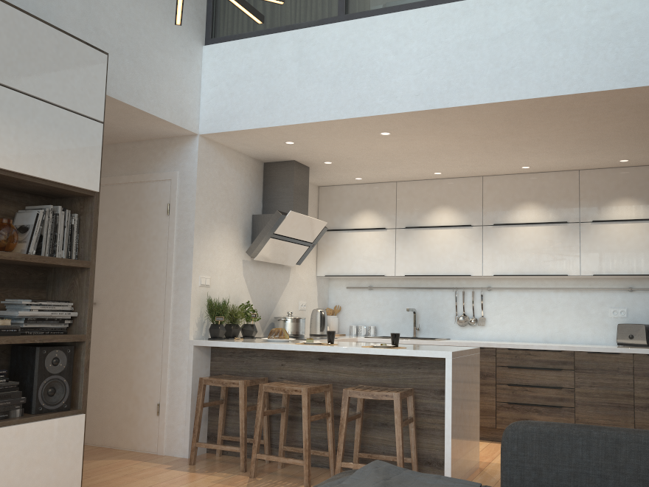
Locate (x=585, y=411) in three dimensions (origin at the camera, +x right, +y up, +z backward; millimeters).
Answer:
(2138, -1376, -5287)

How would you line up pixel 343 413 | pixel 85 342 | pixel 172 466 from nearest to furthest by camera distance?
pixel 85 342, pixel 343 413, pixel 172 466

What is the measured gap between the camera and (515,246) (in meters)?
5.94

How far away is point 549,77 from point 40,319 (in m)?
3.18

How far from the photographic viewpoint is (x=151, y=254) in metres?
5.09

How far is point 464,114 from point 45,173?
259 cm

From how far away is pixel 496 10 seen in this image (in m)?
4.12

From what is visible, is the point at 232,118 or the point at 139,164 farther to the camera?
the point at 139,164

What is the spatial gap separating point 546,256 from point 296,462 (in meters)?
3.05

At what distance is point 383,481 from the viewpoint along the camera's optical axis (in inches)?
92.5

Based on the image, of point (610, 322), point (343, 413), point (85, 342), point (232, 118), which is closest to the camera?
point (85, 342)

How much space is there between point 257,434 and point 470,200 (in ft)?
10.2

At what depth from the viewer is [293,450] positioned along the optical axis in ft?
14.5

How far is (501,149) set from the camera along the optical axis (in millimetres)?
5170

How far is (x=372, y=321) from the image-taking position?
6.80m

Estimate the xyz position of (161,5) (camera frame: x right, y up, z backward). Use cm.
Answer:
(-115, 168, -467)

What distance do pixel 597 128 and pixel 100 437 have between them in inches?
171

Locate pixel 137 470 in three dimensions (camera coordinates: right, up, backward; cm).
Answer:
(-124, -151, -436)

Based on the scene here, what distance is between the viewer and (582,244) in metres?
5.69

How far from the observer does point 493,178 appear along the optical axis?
6097mm

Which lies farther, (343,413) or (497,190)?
(497,190)

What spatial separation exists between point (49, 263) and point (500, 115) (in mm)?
2892

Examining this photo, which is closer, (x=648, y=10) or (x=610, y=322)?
(x=648, y=10)
